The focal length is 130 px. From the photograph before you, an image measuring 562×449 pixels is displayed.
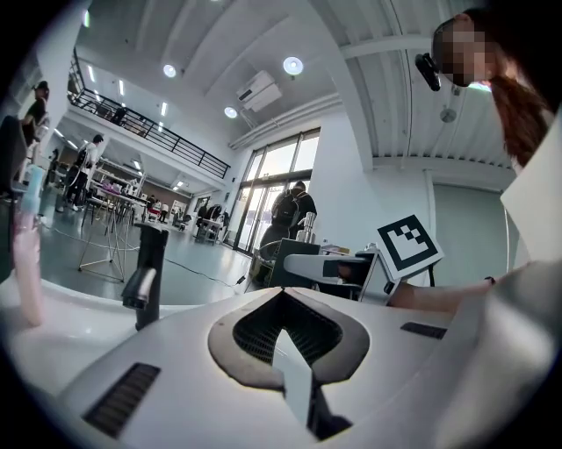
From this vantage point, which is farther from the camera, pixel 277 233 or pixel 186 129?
pixel 186 129

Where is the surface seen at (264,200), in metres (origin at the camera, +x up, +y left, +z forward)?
(0.714, 0.554, 4.182)

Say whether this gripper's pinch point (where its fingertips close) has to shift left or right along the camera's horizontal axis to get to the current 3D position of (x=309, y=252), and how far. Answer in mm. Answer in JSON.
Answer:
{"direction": "right", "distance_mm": 32}

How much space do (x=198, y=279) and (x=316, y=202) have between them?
95.29 inches

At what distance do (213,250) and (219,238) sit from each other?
1.62m

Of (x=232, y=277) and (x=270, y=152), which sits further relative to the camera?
(x=270, y=152)

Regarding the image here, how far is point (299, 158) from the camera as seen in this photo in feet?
12.40

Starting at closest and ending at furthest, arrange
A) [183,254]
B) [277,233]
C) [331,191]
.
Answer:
[277,233], [183,254], [331,191]

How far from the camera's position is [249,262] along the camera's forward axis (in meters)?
3.10

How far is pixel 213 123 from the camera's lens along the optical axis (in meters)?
4.89

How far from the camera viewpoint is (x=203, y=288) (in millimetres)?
1188

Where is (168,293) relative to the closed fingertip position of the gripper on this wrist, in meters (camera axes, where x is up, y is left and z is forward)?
(-0.560, 0.993, 0.749)

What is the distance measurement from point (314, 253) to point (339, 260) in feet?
0.15

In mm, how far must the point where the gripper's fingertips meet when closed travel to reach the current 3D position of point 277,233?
1494

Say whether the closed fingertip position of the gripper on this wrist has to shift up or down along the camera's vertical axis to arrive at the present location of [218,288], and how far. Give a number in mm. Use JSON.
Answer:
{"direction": "down", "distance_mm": 691}

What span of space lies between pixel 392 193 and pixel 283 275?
252.6 cm

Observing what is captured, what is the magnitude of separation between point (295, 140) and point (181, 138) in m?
4.64

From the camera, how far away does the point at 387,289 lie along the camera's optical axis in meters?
0.10

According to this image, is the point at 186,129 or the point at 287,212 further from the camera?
the point at 186,129

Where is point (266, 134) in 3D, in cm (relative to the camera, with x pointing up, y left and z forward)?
(347.3, 61.3, 465.4)

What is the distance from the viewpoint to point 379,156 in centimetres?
199.6

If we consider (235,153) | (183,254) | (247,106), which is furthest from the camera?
(235,153)

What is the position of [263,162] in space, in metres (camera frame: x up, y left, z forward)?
(2.332, 0.706, 4.869)

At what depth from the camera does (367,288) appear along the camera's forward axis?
0.371 ft

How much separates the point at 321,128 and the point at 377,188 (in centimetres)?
237.2

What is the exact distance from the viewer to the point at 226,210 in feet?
16.30

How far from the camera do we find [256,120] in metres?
4.73
